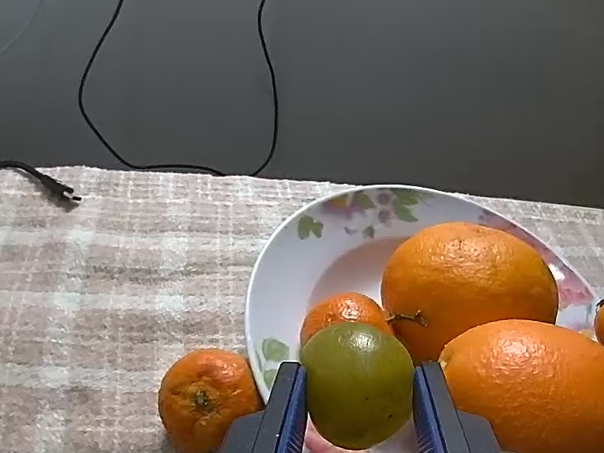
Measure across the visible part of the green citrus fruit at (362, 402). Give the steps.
Real size: about 3.3 cm
Endpoints: (351, 322), (369, 448)
Apparent size = sqrt((369 - 351)^2 + (448 - 322)^2) = 127 px
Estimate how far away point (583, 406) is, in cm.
11.0
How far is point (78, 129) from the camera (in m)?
0.47
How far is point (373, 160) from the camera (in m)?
0.63
